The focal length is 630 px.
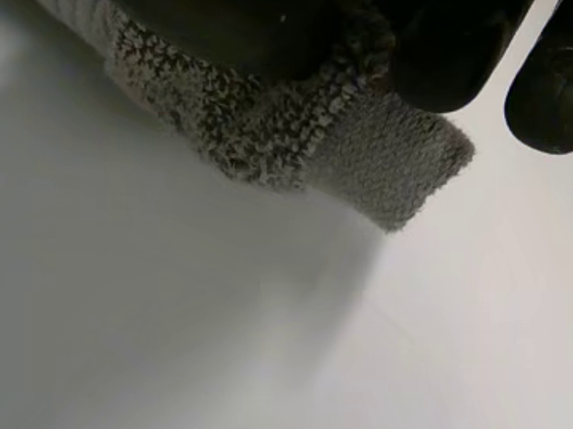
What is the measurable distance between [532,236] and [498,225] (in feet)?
0.09

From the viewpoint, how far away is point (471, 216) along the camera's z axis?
244 mm

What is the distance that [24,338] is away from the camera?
0.13 m

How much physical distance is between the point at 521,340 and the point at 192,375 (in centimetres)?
13.7

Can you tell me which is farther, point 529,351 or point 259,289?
point 529,351

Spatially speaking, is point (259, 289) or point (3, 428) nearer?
point (3, 428)

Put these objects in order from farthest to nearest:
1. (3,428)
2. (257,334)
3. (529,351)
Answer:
(529,351) > (257,334) > (3,428)

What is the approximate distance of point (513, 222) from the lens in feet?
0.87

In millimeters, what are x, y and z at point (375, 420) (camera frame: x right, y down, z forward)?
(24, 55, 171)

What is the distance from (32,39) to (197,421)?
3.70 inches

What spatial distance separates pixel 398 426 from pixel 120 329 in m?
0.08

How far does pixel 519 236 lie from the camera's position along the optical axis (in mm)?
263

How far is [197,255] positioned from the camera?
0.15m

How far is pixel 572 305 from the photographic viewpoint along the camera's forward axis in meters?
0.27

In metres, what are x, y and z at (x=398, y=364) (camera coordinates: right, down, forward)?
(0.032, 0.043, 0.183)

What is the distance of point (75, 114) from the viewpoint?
150 millimetres

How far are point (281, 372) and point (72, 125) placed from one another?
7.6 cm

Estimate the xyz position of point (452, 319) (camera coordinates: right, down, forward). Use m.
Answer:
(0.055, 0.035, 0.207)

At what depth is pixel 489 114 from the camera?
11.60 inches

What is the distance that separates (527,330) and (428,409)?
7.1 centimetres

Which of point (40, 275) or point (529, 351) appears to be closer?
point (40, 275)

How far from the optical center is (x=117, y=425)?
13.1 cm

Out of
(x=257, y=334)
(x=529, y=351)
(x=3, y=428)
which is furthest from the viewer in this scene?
(x=529, y=351)
